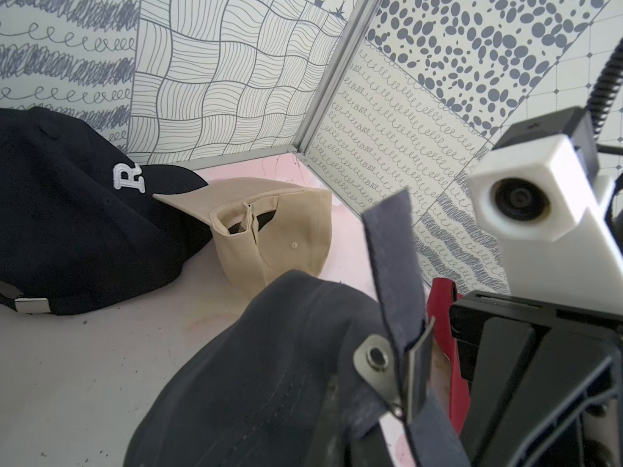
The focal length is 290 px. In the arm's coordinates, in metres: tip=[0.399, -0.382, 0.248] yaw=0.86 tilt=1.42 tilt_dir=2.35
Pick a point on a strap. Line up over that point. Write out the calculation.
Strap: at (390, 252)
Where the gripper would land: (347, 388)
Offset right in the picture: about -0.016 m (as if seen from straight overhead; perspective puts the point's pixel right of the landing spot)
Offset up in the picture: about 0.003 m
Picture right, in the arm's axes = (cos(yaw), sin(yaw)) = (cos(0.86), sin(0.86)) = (0.652, 0.758)
Picture up, in the arm's axes = (-sin(yaw), cos(yaw)) = (-0.758, 0.652)
Move = offset right * picture right + offset up * picture up = -0.016 * (0.652, 0.758) + 0.003 * (-0.758, 0.652) = (-0.013, -0.010) m
New position = tip + move = (0.399, -0.382) + (-0.013, -0.010) = (0.386, -0.392) m
Distance to move = sqrt((-0.013)^2 + (-0.010)^2) = 0.016 m
Lined up to begin with (within 0.02 m)? 0.016 < 0.02, so yes
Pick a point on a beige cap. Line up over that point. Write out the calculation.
Beige cap: at (271, 231)
Where the gripper would land: (347, 388)
Offset right in the picture: about -0.024 m
Offset up in the picture: about 0.272 m
Picture right, in the arm's axes = (cos(yaw), sin(yaw)) = (cos(0.86), sin(0.86)) = (0.652, 0.758)
Picture up, in the arm's axes = (-sin(yaw), cos(yaw)) = (-0.758, 0.652)
Move = offset right * picture right + offset up * picture up = -0.024 * (0.652, 0.758) + 0.272 * (-0.758, 0.652) = (-0.222, 0.159) m
New position = tip + move = (0.399, -0.382) + (-0.222, 0.159) = (0.177, -0.223) m
Distance to move = sqrt((-0.222)^2 + 0.159^2) = 0.273 m
Lined up to begin with (within 0.02 m)? 0.273 >= 0.02, so no
